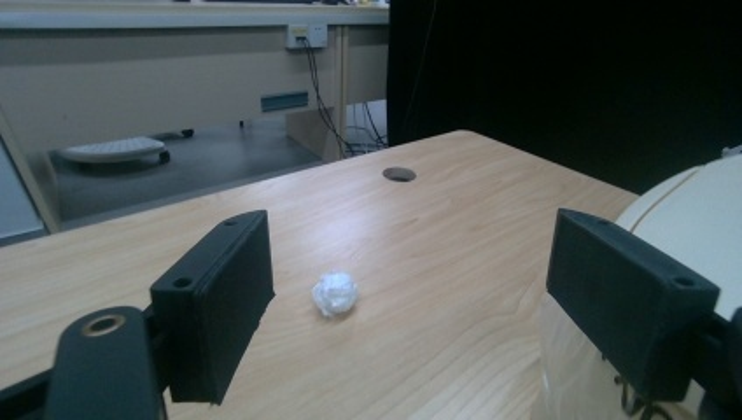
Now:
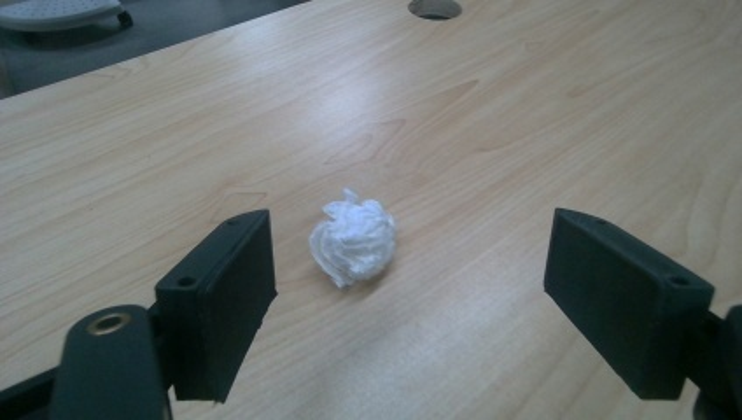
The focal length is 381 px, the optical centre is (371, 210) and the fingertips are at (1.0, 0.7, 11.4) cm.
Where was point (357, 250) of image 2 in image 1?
[335, 294]
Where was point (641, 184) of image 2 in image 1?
[500, 278]
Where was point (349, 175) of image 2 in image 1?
[336, 265]
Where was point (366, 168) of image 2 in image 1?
[346, 262]
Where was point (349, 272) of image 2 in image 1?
[330, 307]
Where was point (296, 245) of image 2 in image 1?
[303, 298]
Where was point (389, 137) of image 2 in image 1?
[361, 247]
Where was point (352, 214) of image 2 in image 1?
[334, 277]
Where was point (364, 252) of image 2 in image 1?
[339, 296]
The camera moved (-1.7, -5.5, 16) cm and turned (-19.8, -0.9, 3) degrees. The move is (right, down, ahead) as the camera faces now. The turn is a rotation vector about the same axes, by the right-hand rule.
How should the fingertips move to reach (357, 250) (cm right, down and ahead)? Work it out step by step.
Match in image 1: (335, 294)
Lens distortion: small
With the camera's turn undone = (335, 294) rotated by (19.8, 0.9, -3) degrees = (343, 162)
Parallax in y = 162 - 250 = -88 px
Pixels from centre = 162 - 210 = -48 px
Depth = (focal length × move down - pixels from centre × move ahead) / parallax = (381 × (-5.5) - (-48) × 16) / (-88) = (-2095.5 - (-768)) / (-88) = -1327.5 / (-88) = 15.1 cm
Right of the camera = (x - centre x) × depth / focal length = (357 - 371) × 15.1 / 381 = -0.6 cm
Down from the camera = (y - centre y) × depth / focal length = (250 - 210) × 15.1 / 381 = 1.6 cm
From the fingertips = (right, down, depth) - fingertips = (-0.6, 1.6, 15.1) - (1.0, 0.7, 11.4) = (-1.6, 0.9, 3.7) cm
Between the fingers? no
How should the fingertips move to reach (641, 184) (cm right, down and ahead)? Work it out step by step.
Match in image 1: (500, 278)
Lens distortion: small
With the camera's turn undone = (500, 278) rotated by (19.8, 0.9, -3) degrees = (507, 138)
Parallax in x = 507 - 641 = -134 px
Pixels from centre = 507 - 371 = 136 px
Depth = (focal length × move right - pixels from centre × move ahead) / parallax = (381 × (-1.7) - 136 × 16) / (-134) = (-647.7 - 2176) / (-134) = -2823.7 / (-134) = 21.1 cm
Right of the camera ≈ 15.1 cm
Down from the camera ≈ -1.4 cm
From the fingertips = (right, down, depth) - fingertips = (15.1, -1.4, 21.1) - (1.0, 0.7, 11.4) = (14.1, -2.1, 9.7) cm
Between the fingers? no
